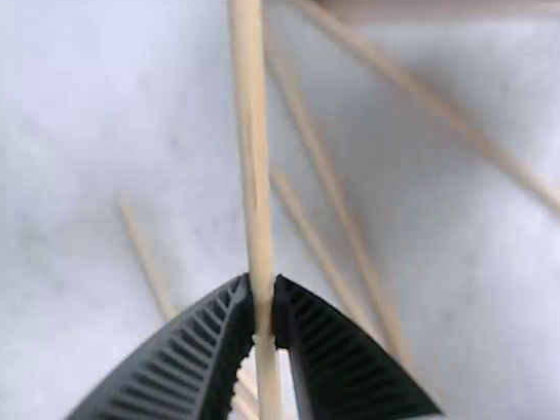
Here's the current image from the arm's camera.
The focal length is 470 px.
Operator: Please report the distance between the lens and point [545, 98]. I need it in millimeters. A rough figure will do.
Robot: approximately 189 millimetres
Operator: Depth of point [504, 281] from the viewer? I need it in millimeters. A rough figure will do.
Robot: approximately 209 millimetres
Operator: hey which is further back, point [108, 272] or point [173, 7]
Robot: point [108, 272]
Operator: depth of point [494, 228]
I need it in millimeters. A rough figure will do.
Robot: approximately 203 millimetres
Operator: Distance of point [494, 144] from the lens? I need it in millimeters. A rough figure will do.
Robot: approximately 194 millimetres
